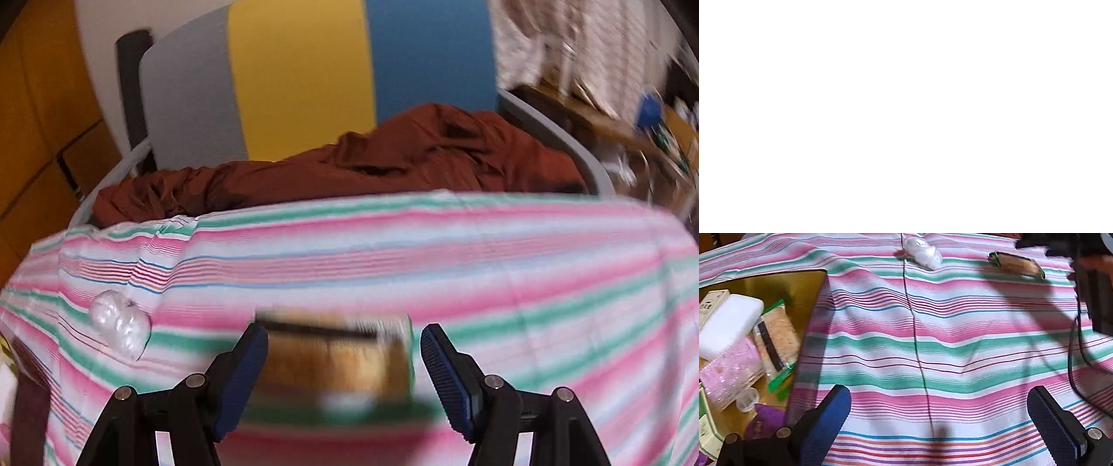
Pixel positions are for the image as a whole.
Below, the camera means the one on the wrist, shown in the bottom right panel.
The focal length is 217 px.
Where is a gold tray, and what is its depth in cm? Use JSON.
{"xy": [764, 285], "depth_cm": 20.8}
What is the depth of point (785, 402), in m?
0.153
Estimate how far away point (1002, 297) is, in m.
0.303
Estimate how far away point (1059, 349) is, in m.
0.245
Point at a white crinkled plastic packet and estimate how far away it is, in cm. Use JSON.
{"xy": [922, 251], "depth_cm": 32.2}
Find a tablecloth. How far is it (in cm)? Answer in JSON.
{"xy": [940, 341], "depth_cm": 23.2}
